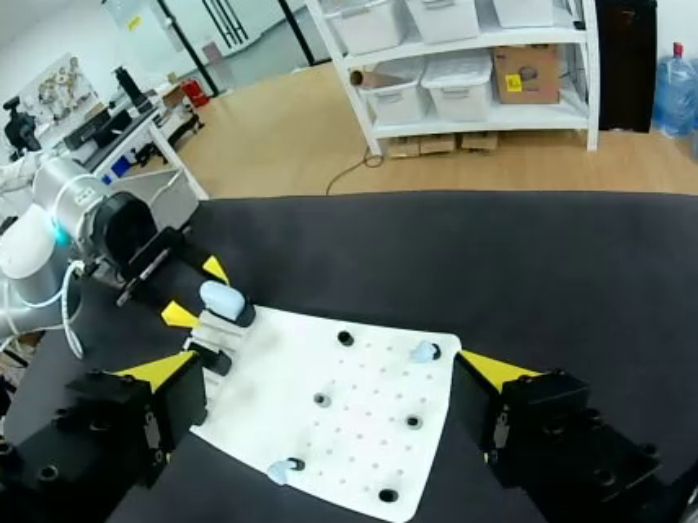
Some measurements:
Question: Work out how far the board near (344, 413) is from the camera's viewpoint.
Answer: 26.4 centimeters

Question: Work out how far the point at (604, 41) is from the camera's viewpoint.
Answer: 93.9 centimeters

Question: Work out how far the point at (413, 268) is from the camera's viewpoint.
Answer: 34.0 centimeters

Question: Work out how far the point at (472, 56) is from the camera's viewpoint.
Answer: 134.6 centimeters

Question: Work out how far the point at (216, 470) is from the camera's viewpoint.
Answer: 26.7 centimeters

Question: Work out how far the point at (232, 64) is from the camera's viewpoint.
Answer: 359.6 centimeters

